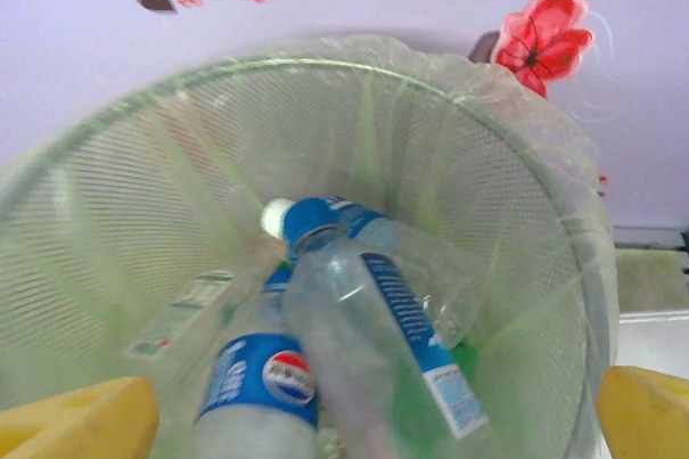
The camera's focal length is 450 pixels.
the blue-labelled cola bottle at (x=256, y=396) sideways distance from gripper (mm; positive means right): -50
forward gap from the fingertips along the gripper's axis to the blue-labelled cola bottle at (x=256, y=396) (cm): 7.2
